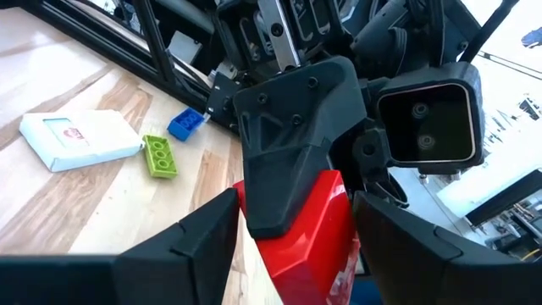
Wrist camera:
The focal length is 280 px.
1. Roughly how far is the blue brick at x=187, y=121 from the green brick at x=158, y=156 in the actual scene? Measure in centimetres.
9.1 centimetres
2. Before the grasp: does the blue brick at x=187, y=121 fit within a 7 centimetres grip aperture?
Yes
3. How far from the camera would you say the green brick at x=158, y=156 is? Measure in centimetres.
35.3 centimetres
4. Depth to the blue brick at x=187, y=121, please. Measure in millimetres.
425 millimetres
